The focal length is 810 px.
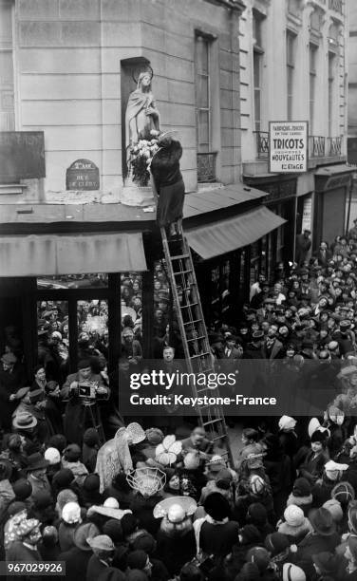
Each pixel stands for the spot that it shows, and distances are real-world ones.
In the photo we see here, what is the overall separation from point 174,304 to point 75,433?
2.94 m

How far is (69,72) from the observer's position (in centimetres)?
1187

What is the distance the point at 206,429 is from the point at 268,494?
3224 millimetres

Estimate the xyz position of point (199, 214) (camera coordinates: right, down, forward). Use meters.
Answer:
(0.34, -1.21, 12.77)

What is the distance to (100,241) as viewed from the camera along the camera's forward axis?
37.9 feet

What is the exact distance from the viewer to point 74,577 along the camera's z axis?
6203 millimetres

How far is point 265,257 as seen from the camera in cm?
2081

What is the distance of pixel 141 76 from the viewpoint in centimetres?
1183

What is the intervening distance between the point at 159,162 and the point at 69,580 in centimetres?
642

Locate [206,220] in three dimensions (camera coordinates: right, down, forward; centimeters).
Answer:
(47, -116, 1344)

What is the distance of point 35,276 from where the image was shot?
11.4 m

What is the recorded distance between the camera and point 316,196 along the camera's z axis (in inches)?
1016

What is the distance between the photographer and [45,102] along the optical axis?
11891 millimetres

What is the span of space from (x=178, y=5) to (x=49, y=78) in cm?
287

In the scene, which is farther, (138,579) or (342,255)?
(342,255)

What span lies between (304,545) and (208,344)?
5.02m

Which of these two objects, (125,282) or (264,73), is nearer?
(125,282)

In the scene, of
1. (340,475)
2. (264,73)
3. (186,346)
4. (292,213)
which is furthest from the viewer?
(292,213)

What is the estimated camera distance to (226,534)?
6.50 metres

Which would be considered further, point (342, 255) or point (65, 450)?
point (342, 255)

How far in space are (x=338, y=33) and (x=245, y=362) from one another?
1884 centimetres

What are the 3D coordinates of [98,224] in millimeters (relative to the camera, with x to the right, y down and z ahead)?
(-1160, -954, 11680)

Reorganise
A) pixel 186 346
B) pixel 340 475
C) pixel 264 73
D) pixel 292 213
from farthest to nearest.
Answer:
pixel 292 213
pixel 264 73
pixel 186 346
pixel 340 475
